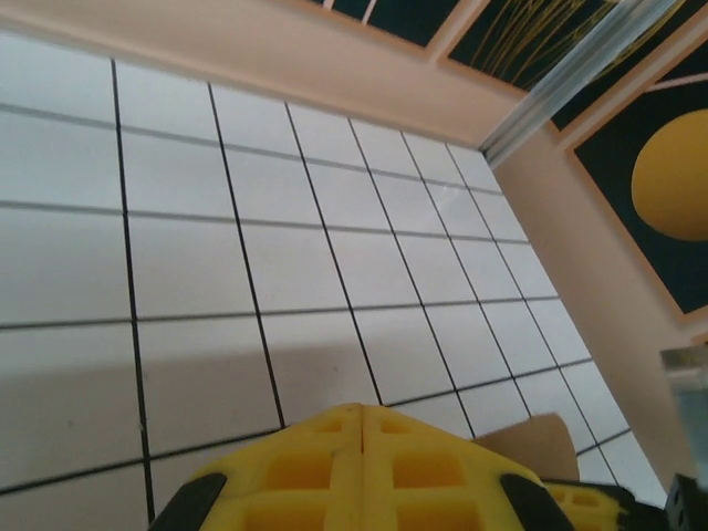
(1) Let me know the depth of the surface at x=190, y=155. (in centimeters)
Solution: Around 43.9 centimeters.
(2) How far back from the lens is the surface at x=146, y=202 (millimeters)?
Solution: It's 384 millimeters away.
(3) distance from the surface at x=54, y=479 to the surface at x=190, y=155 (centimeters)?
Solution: Somewhere around 30.1 centimeters.
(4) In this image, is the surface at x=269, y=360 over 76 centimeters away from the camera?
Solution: no
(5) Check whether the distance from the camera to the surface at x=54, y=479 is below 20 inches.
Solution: yes
